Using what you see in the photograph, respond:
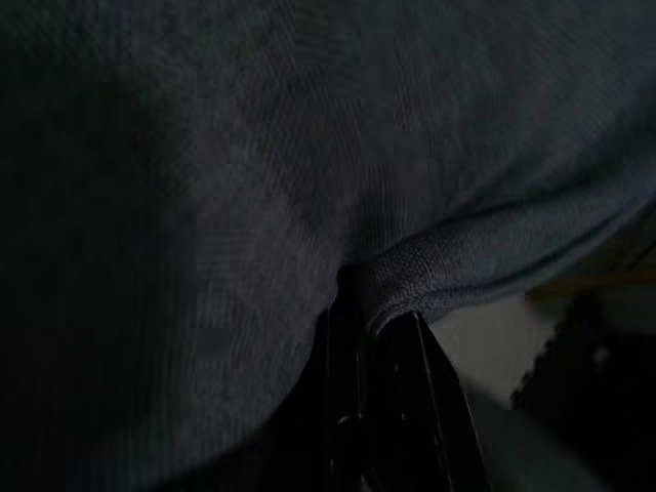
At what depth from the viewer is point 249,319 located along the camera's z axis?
0.197ft

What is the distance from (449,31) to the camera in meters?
0.068

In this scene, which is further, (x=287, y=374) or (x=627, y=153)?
(x=627, y=153)

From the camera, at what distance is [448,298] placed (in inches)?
3.44

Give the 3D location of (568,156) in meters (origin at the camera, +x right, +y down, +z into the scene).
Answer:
(0.053, -0.020, 0.094)

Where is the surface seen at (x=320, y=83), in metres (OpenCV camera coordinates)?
(-0.002, -0.023, 0.061)

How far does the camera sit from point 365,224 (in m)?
0.077

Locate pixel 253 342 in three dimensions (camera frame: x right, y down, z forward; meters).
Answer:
(-0.011, 0.014, 0.061)

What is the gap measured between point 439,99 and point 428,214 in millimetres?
22

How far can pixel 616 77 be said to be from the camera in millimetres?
88

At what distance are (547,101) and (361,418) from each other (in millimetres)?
70

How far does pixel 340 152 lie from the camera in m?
0.065

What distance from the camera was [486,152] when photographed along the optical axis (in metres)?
0.081

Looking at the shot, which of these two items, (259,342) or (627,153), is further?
(627,153)

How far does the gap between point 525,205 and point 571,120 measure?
0.065ft

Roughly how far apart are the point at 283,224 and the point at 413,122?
0.028 metres

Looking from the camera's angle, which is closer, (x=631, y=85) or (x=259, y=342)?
(x=259, y=342)

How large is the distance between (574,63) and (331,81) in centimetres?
5.4

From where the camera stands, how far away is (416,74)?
0.219 feet

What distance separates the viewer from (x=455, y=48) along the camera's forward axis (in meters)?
0.069

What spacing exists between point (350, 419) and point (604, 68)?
8.6cm
